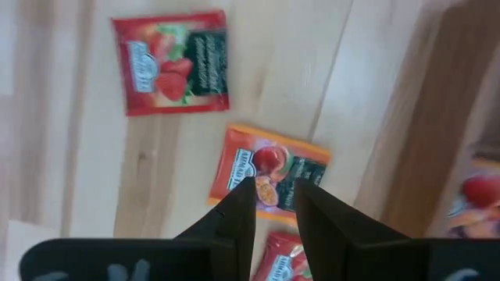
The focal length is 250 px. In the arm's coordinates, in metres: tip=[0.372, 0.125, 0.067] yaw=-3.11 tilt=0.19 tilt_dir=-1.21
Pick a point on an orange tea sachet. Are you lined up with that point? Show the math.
Orange tea sachet: pixel (270, 175)
Spot straight below the gripper: (272, 149)
Offset right in the picture ≈ -0.001 m
Offset up in the picture ≈ -0.019 m
Picture right, in the arm's axes = (cos(yaw), sin(yaw)) = (cos(-3.11), sin(-3.11)) = (-1.000, -0.032)
Picture up, in the arm's axes = (-sin(yaw), cos(yaw)) = (0.032, -1.000)
Move = offset right × picture right + offset up × picture up = -0.001 × (-1.000, -0.032) + (-0.019) × (0.032, -1.000) = (0.000, 0.019) m
New position = tip + move = (0.372, 0.125) + (0.000, 0.019) = (0.372, 0.144) m
Distance to move = √(0.000² + 0.019²) = 0.019 m
Lined up (within 0.02 m)? 0.019 < 0.02, so yes
